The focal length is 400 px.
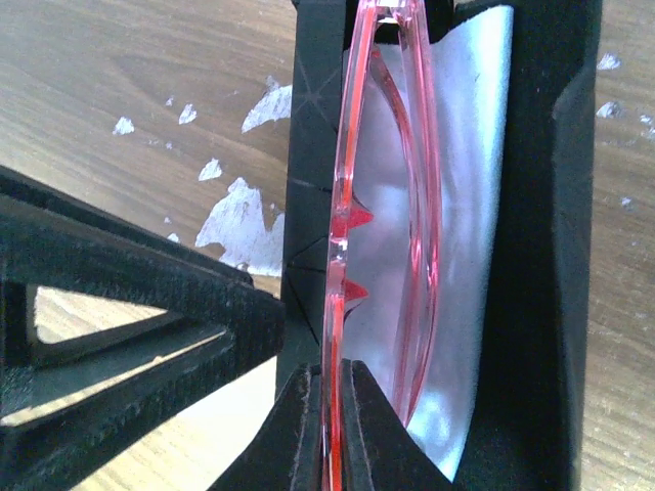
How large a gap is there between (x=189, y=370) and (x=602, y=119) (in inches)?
5.43

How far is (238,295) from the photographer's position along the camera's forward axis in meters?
0.094

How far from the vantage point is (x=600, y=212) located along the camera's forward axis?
12.2cm

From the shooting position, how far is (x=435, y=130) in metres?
0.122

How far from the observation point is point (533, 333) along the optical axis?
116 millimetres

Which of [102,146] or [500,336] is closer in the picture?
[500,336]

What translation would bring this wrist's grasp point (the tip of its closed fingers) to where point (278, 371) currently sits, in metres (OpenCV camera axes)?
(-0.016, 0.005, 0.025)

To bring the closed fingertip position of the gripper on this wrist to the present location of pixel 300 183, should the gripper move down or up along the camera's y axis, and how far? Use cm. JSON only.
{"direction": "up", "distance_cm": 5.2}

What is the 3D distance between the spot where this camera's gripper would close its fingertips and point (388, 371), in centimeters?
3.1

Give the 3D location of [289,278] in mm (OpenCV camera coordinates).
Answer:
(-12, 9, 119)

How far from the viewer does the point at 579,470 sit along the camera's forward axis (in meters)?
0.119

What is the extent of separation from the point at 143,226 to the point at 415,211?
0.385 ft

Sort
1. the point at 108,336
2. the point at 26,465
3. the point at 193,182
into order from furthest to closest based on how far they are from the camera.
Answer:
the point at 193,182, the point at 108,336, the point at 26,465

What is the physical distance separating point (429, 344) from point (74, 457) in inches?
3.59

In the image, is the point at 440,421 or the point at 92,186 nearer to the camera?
the point at 440,421

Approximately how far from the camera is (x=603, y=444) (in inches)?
4.69

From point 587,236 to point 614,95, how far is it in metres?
0.045

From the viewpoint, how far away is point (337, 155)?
113 millimetres

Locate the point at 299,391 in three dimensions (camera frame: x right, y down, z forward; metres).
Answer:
(-0.006, 0.027, 0.076)

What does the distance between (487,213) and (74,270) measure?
4.11 inches

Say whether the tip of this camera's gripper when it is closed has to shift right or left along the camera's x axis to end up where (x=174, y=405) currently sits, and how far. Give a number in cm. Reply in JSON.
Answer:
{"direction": "left", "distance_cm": 3.5}

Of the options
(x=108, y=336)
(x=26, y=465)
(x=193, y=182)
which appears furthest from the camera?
(x=193, y=182)

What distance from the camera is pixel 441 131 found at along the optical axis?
122 millimetres

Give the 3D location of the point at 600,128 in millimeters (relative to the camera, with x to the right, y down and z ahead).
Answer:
(84, -37, 123)

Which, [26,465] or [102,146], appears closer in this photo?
[26,465]

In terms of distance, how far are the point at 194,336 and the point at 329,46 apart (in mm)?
96

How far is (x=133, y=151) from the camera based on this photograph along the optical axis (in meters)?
0.176
